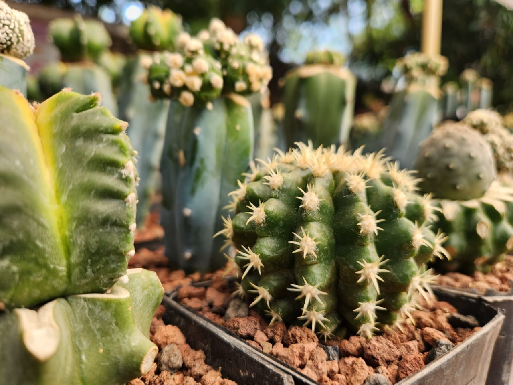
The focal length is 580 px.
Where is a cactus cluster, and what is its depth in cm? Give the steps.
Location: (332, 240)
Edges: (226, 218), (443, 255)
Size in the image = √((443 - 226)² + (255 - 218)²) = 220 px
True size ≈ 7.0 cm
Distance from the camera = focal length · true size / size in the image = 580 · 7.0 / 220 = 18.5 cm
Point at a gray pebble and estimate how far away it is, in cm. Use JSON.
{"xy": [439, 350], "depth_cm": 17.5}
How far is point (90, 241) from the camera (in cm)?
14.4
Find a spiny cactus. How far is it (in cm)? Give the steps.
Location: (205, 136)
Edges: (188, 269), (219, 21)
Size in the image = √((219 - 188)² + (269 - 21)²) = 250 px
True size ≈ 10.3 cm
Distance from the camera = focal length · true size / size in the image = 580 · 10.3 / 250 = 23.9 cm
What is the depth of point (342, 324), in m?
0.187
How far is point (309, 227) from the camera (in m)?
0.177
